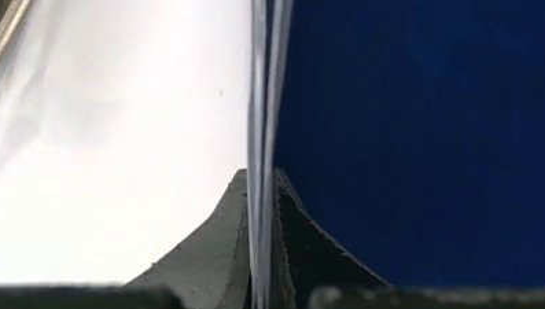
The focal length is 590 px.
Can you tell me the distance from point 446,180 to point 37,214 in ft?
0.479

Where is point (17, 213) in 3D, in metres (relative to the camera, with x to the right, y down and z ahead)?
(-0.097, 0.022, 0.225)

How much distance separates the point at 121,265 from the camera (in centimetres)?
20.7

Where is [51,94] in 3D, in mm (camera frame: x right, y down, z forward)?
(-79, -22, 210)

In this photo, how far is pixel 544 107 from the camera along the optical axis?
159mm

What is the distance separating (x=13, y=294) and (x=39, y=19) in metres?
0.197

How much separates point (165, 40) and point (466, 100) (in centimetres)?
9.2

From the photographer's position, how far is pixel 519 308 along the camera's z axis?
0.033 m

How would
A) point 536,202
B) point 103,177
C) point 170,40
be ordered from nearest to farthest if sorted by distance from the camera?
point 536,202, point 170,40, point 103,177

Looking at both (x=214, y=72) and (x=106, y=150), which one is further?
(x=106, y=150)

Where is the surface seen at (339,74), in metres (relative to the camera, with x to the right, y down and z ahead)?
(0.021, -0.025, 0.183)

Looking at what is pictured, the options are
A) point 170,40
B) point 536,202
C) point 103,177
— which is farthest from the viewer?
point 103,177

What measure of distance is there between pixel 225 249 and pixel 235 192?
0.031m

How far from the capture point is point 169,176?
190 mm

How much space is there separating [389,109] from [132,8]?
0.088m

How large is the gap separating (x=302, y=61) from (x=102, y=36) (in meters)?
0.068

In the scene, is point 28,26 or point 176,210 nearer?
point 176,210

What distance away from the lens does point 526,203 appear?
6.41 inches

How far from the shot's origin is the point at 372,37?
0.581 ft

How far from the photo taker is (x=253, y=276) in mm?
84

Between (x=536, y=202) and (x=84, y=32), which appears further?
(x=84, y=32)

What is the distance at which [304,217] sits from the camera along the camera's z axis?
0.108 metres

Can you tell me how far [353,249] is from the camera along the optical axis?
185mm
